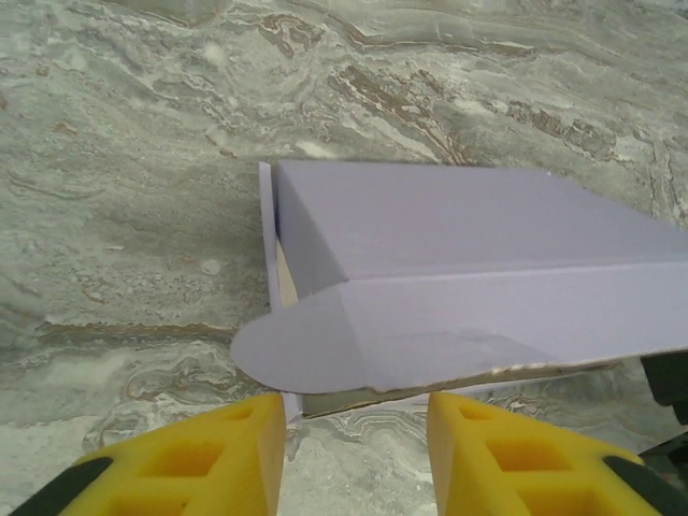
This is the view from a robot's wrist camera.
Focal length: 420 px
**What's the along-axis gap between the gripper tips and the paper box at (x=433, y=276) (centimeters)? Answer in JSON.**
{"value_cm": 4.6}

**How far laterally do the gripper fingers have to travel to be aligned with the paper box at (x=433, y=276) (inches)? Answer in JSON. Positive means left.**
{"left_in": -0.9}

